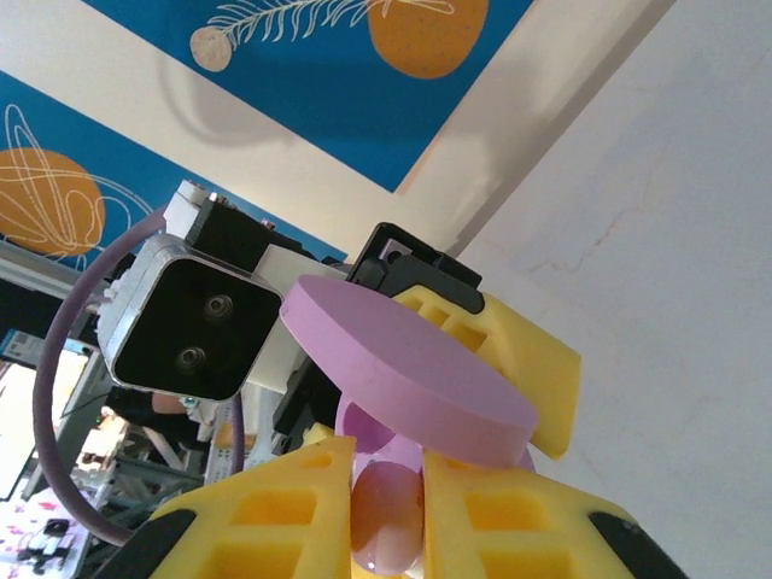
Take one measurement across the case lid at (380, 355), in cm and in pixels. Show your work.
Physical size ~ 5.0 cm
Endpoints: (289, 293), (521, 451)
Size in pixels = sqrt((521 - 289)**2 + (451 - 293)**2) = 281 px
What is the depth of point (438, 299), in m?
0.129
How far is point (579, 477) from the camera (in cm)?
42.0
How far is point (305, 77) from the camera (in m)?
0.614
